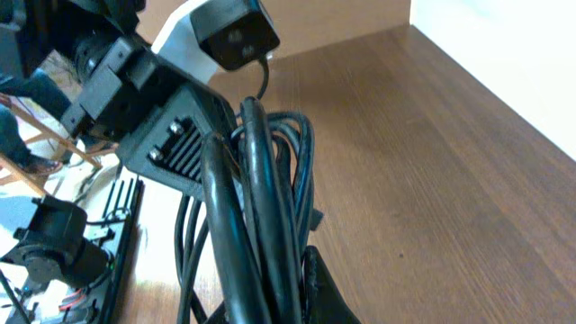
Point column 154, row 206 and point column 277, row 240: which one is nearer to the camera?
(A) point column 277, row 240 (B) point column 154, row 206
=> A
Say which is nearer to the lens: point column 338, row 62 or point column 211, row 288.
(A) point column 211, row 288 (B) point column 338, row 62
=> A
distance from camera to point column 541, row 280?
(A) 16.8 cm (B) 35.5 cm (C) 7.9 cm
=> B
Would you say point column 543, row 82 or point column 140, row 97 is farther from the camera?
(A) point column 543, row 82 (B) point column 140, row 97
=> A
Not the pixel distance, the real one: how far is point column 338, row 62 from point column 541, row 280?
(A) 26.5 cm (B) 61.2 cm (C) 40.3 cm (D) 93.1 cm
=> B
